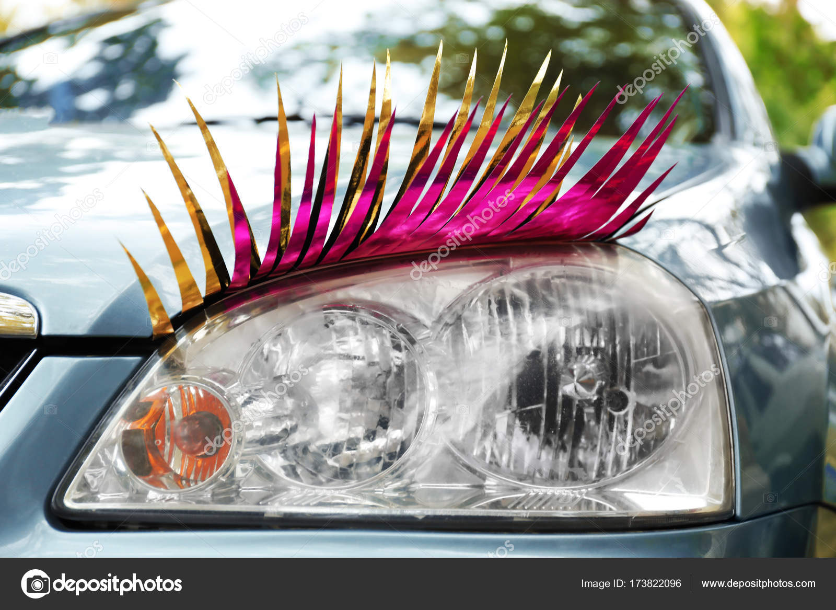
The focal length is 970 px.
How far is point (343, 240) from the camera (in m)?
0.662
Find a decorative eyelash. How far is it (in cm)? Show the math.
Location: (416, 202)
Edges: (127, 252), (662, 143)
Size in pixels = sqrt((662 - 127)^2 + (252 - 143)^2) = 546 px
Real size: about 37.4 cm
Depth = focal length * real size / size in pixels = 970 * 37.4 / 546 = 66.4 cm
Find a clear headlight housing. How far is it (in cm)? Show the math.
Location: (427, 400)
Edges: (101, 425), (723, 380)
Size in pixels = sqrt((723 - 101)^2 + (425 - 380)^2) = 624 px
Real size: about 43.3 cm
Depth = focal length * real size / size in pixels = 970 * 43.3 / 624 = 67.3 cm
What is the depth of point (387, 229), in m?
0.664
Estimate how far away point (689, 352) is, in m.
0.682
